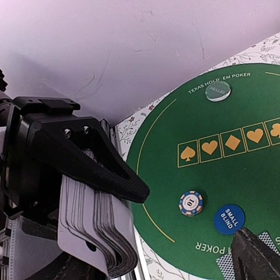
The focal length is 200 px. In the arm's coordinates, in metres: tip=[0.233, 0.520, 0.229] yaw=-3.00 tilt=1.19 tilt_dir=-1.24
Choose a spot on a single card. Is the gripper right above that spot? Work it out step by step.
Single card: pixel (226, 266)
Spot straight below the gripper: (230, 261)
Offset right in the picture ≈ -0.006 m
Offset up in the picture ≈ -0.007 m
Picture right, in the arm's axes = (cos(yaw), sin(yaw)) = (cos(-3.00), sin(-3.00)) = (-0.990, -0.141)
Picture up, in the arm's axes = (-sin(yaw), cos(yaw)) = (0.141, -0.990)
Move = offset right × picture right + offset up × picture up = -0.006 × (-0.990, -0.141) + (-0.007) × (0.141, -0.990) = (0.005, 0.008) m
Target = tip + move = (0.233, 0.520) + (0.005, 0.008) = (0.238, 0.528) m
Length of the move = √(0.005² + 0.008²) = 0.009 m
Lined up (within 0.02 m)? 0.009 < 0.02, so yes
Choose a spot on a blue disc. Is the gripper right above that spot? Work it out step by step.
Blue disc: pixel (229, 219)
Spot straight below the gripper: (230, 261)
Offset right in the picture ≈ 0.008 m
Offset up in the picture ≈ 0.064 m
Picture right, in the arm's axes = (cos(yaw), sin(yaw)) = (cos(-3.00), sin(-3.00)) = (-0.990, -0.141)
Picture up, in the arm's axes = (-sin(yaw), cos(yaw)) = (0.141, -0.990)
Move = offset right × picture right + offset up × picture up = 0.008 × (-0.990, -0.141) + 0.064 × (0.141, -0.990) = (0.001, -0.064) m
Target = tip + move = (0.233, 0.520) + (0.001, -0.064) = (0.234, 0.456) m
Length of the move = √(0.001² + (-0.064)²) = 0.064 m
Lined up (within 0.02 m)? 0.064 ≥ 0.02, so no
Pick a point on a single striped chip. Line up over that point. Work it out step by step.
Single striped chip: pixel (191, 203)
Spot straight below the gripper: (230, 261)
Offset right in the picture ≈ -0.047 m
Offset up in the picture ≈ 0.100 m
Picture right, in the arm's axes = (cos(yaw), sin(yaw)) = (cos(-3.00), sin(-3.00)) = (-0.990, -0.141)
Picture up, in the arm's axes = (-sin(yaw), cos(yaw)) = (0.141, -0.990)
Move = offset right × picture right + offset up × picture up = -0.047 × (-0.990, -0.141) + 0.100 × (0.141, -0.990) = (0.061, -0.092) m
Target = tip + move = (0.233, 0.520) + (0.061, -0.092) = (0.294, 0.428) m
Length of the move = √(0.061² + (-0.092)²) = 0.110 m
Already lined up (within 0.02 m)? 0.110 ≥ 0.02, so no
